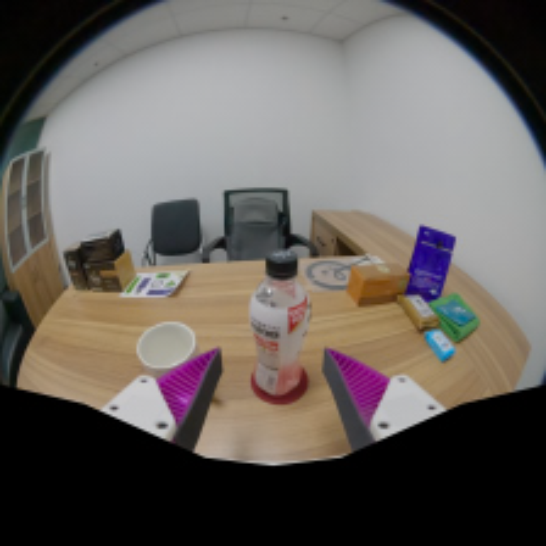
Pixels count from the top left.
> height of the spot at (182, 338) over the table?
roughly 68 mm
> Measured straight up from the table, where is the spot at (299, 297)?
roughly 173 mm
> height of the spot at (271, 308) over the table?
roughly 168 mm
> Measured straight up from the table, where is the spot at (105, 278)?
roughly 51 mm
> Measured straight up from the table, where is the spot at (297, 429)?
roughly 0 mm
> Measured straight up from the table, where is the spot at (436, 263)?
roughly 108 mm
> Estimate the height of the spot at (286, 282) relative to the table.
roughly 191 mm
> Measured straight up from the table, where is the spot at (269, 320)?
roughly 156 mm
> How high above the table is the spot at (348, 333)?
roughly 0 mm
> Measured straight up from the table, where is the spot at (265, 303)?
roughly 169 mm
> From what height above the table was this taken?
roughly 294 mm
